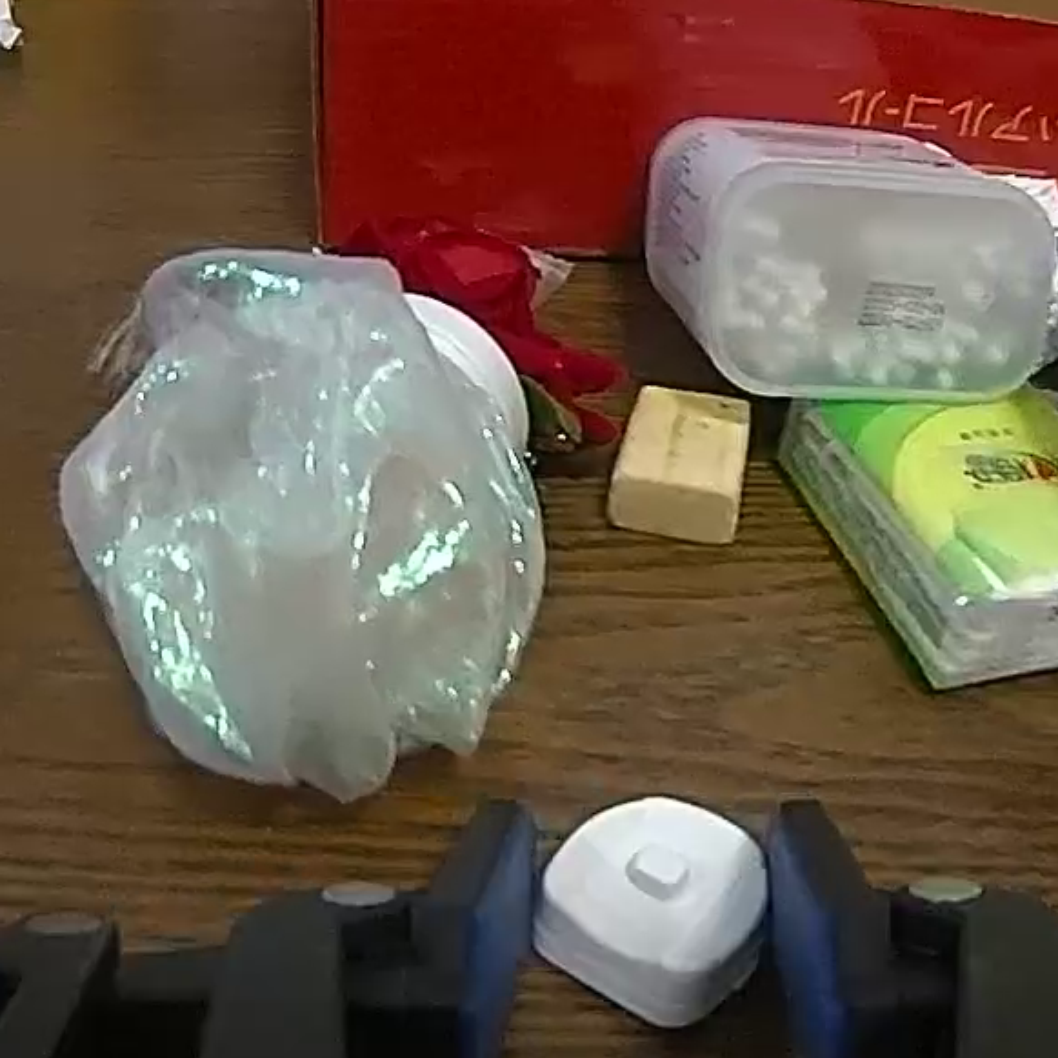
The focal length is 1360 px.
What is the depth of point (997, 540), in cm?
21.4
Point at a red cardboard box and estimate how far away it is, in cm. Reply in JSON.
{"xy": [846, 104], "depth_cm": 30.3}
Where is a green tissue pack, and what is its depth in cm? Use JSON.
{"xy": [982, 522], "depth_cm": 21.7}
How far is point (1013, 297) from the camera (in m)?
0.24
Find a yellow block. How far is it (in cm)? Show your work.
Position in the image: (682, 462)
Edges: (615, 456), (743, 475)
Span in the image = √((743 - 615)² + (475 - 456)²) = 129 px
Actual span ≈ 2.3 cm
Depth = focal length · actual span / span in the image = 1360 · 2.3 / 129 = 24.2 cm
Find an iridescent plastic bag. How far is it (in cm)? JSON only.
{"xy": [319, 522], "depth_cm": 15.4}
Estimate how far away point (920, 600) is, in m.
0.21
